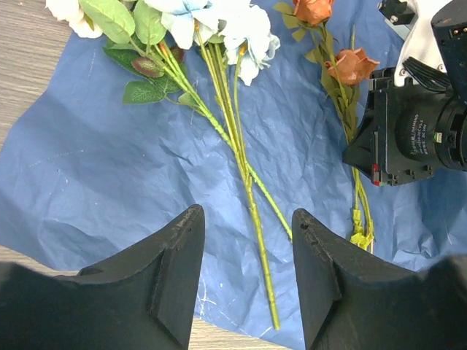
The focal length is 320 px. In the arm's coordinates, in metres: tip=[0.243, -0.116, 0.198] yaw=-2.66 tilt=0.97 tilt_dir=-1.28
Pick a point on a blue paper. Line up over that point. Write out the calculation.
Blue paper: pixel (106, 164)
Where the gripper would land: (201, 206)
Gap right in the image ≈ -0.088 m
Gap up in the image ≈ 0.038 m
Image right, in the arm's axes = (cos(yaw), sin(yaw)) = (cos(-2.66), sin(-2.66)) = (-0.886, -0.463)
Image up, in the arm's axes = (-sin(yaw), cos(yaw)) = (0.463, -0.886)
Move = gap right · image right + gap up · image up = -0.088 · (-0.886, -0.463) + 0.038 · (0.463, -0.886) = (0.096, 0.007) m
New position = tip + move = (0.243, -0.116) + (0.096, 0.007) = (0.339, -0.109) m
Distance to move = √(0.096² + 0.007²) = 0.096 m
Already lined up (within 0.02 m)? 0.096 ≥ 0.02, so no
